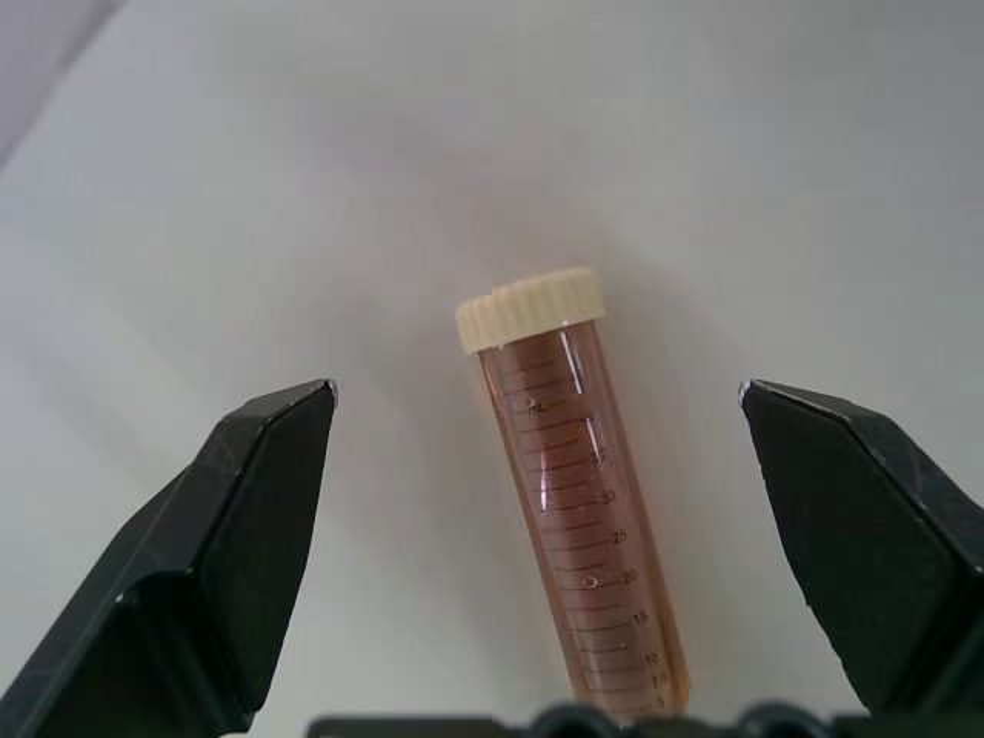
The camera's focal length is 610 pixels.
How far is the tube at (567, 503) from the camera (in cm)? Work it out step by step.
Physical span ≈ 2.8 cm
Edges: (524, 513), (639, 487)
Span in pixels = √((639 - 524)² + (513 - 487)²) = 118 px
Distance = focal length · physical span / span in pixels = 610 · 2.8 / 118 = 14.5 cm
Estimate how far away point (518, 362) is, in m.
0.14
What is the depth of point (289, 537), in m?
0.08
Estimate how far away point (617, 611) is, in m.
0.14
